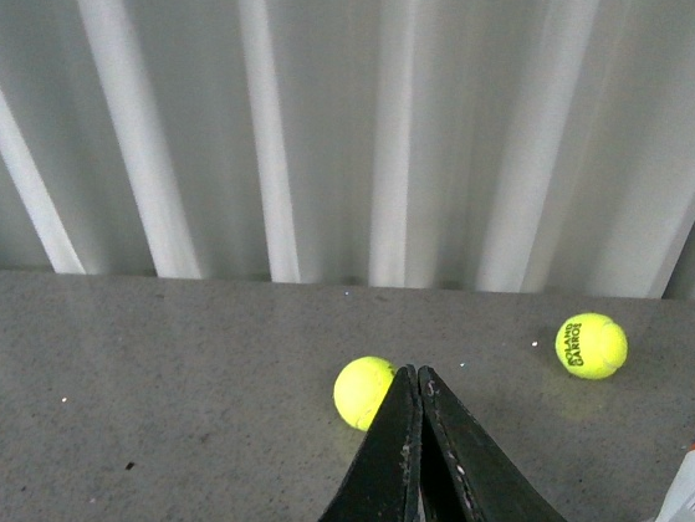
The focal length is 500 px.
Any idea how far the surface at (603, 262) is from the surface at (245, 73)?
19.6 inches

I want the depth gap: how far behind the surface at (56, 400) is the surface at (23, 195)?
5.5 inches

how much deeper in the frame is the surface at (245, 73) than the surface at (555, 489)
4.7 inches

